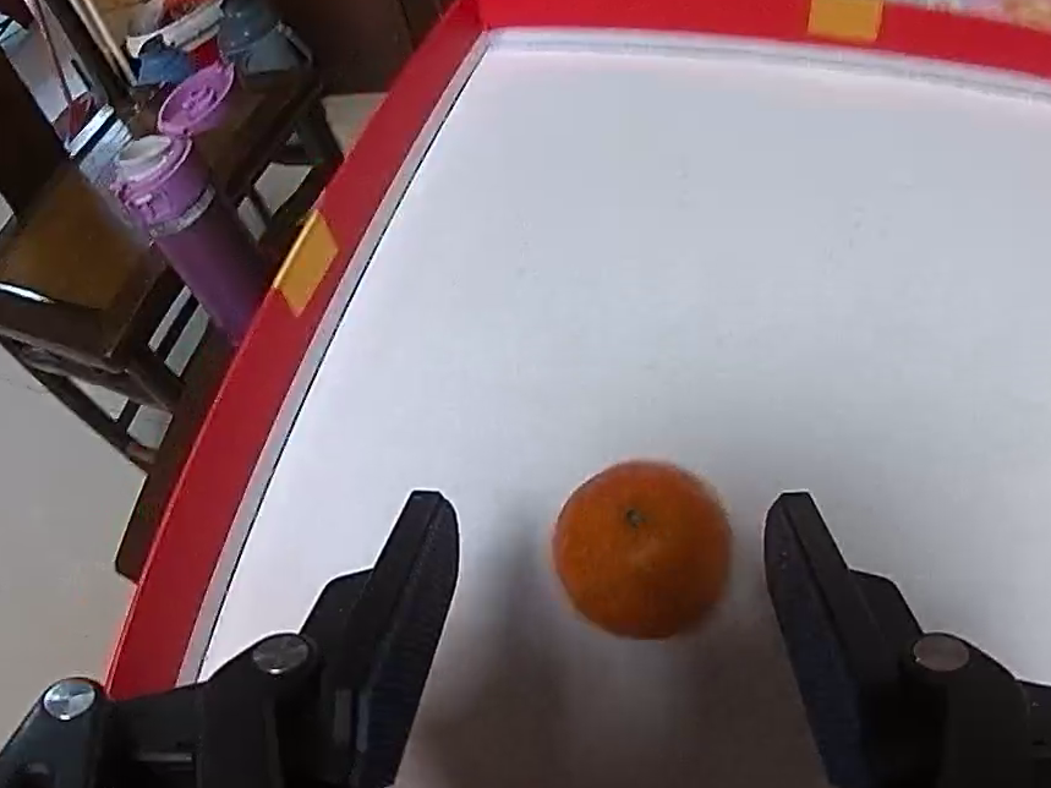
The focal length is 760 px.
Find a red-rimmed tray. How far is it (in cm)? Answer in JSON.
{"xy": [301, 268], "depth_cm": 18.4}
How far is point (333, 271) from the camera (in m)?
0.197
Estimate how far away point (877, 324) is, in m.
0.184
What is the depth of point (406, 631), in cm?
9.1
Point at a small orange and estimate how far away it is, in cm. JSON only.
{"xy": [644, 548], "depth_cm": 12.2}
